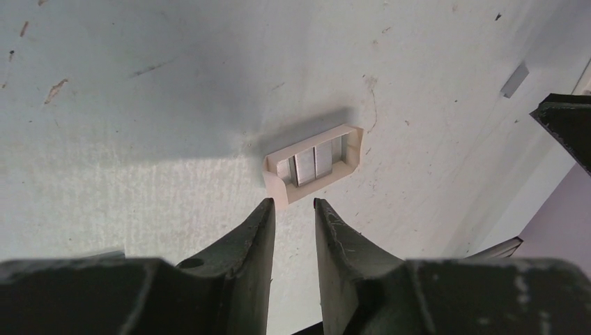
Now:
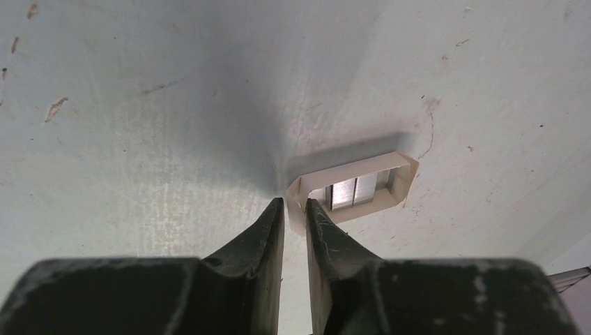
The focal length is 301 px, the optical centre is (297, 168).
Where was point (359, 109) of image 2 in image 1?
[315, 87]
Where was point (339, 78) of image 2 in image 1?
[296, 60]
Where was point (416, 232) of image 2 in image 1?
[375, 207]
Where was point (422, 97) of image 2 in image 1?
[363, 76]
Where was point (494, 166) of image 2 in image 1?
[428, 138]
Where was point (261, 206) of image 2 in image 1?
[241, 187]
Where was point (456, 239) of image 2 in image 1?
[410, 213]
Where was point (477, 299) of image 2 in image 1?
on the gripper
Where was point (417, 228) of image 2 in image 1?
[376, 203]
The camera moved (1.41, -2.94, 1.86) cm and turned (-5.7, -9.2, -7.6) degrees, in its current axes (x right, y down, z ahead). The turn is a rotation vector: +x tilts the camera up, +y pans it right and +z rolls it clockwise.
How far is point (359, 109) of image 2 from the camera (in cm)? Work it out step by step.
In image 1: (315, 87)
Lens distortion: small
With the camera's turn undone = (315, 87) rotated by (5.7, 9.2, 7.6) degrees = (379, 58)
Parallax in y = 58 - 109 = -51 px
Pixels from centre = 58 - 168 = -110 px
Depth = (focal length × move down - pixels from centre × move ahead) / parallax = (301 × (-2.94) - (-110) × 1.86) / (-51) = (-884.94 - (-204.6)) / (-51) = -680.34 / (-51) = 13.3 cm
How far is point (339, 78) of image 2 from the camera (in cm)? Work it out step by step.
In image 1: (296, 60)
Lens distortion: small
With the camera's turn undone = (296, 60) rotated by (5.7, 9.2, 7.6) degrees = (363, 27)
Parallax in y = 27 - 78 = -51 px
Pixels from centre = 27 - 168 = -141 px
Depth = (focal length × move down - pixels from centre × move ahead) / parallax = (301 × (-2.94) - (-141) × 1.86) / (-51) = (-884.94 - (-262.26)) / (-51) = -622.68 / (-51) = 12.2 cm
